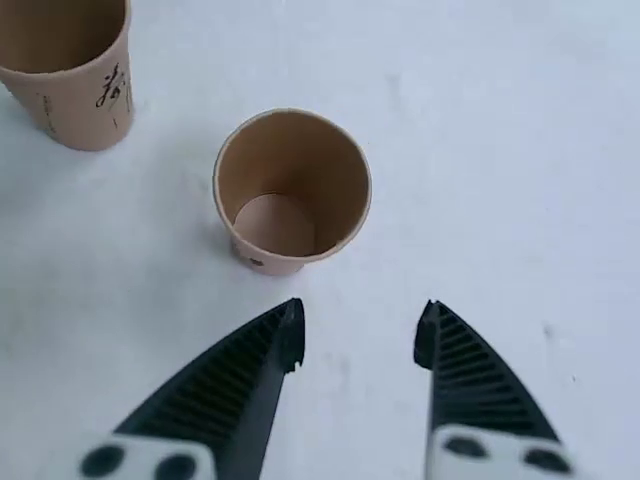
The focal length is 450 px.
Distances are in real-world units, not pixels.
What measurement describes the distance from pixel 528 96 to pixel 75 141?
0.32m

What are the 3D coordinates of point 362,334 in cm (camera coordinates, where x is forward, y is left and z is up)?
(28.4, -3.0, -6.3)

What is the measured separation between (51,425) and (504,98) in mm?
365

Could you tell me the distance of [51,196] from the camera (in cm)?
26.0

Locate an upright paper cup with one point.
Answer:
[292,191]

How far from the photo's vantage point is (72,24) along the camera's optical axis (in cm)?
24.9

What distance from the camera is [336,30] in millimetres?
331

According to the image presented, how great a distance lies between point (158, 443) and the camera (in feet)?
0.25

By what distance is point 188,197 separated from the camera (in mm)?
278

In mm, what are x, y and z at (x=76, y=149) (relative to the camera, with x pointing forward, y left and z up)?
(269, 140, 49)

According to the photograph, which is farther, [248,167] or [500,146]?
[500,146]

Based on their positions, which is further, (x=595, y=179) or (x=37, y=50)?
(x=595, y=179)

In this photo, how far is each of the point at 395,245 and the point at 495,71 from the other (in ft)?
0.55

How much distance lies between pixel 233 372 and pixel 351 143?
0.13 metres

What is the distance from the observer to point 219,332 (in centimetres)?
26.5

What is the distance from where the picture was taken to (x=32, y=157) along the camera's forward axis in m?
0.26

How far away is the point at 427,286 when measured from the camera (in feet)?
0.98
